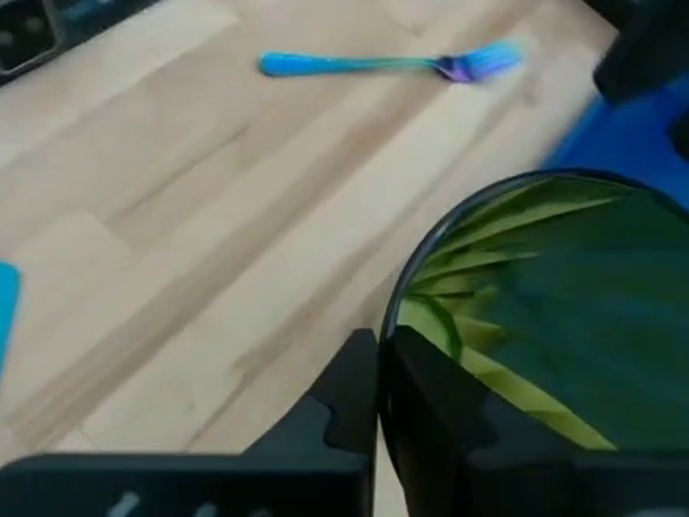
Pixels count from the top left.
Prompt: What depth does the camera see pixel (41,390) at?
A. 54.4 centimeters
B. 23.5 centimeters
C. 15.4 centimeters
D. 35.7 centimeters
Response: B

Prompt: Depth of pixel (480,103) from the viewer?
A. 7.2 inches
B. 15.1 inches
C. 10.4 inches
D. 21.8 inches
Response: B

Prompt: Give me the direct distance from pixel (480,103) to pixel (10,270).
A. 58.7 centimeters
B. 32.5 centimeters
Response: B

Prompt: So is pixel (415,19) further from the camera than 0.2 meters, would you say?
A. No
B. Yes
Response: B

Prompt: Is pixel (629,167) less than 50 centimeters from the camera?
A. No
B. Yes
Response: B

